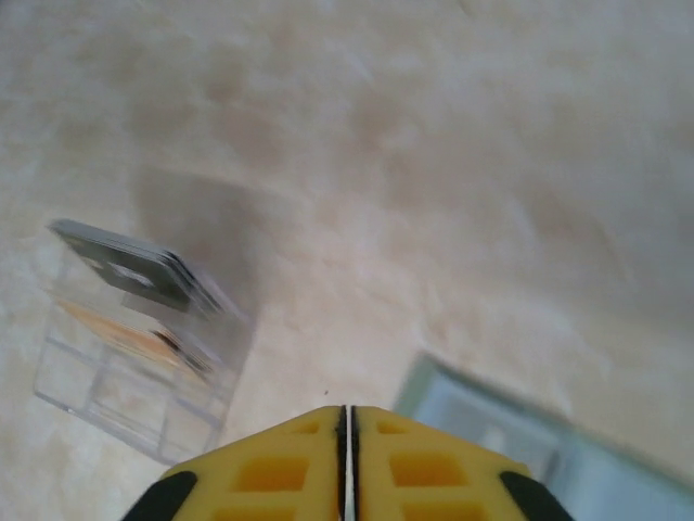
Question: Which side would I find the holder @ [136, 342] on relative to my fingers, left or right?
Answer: Left.

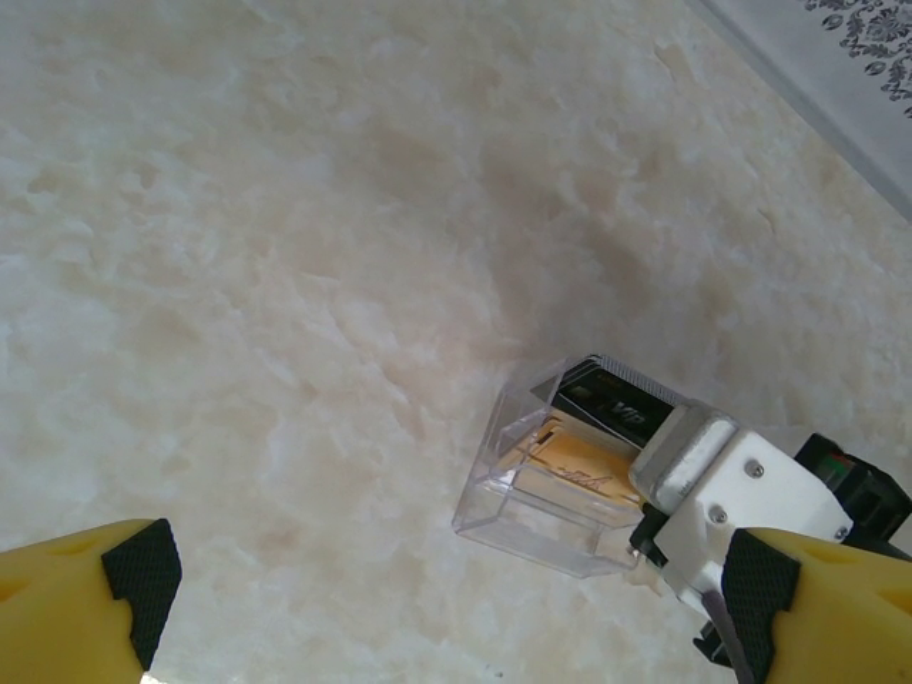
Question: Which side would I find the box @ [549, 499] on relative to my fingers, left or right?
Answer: Right.

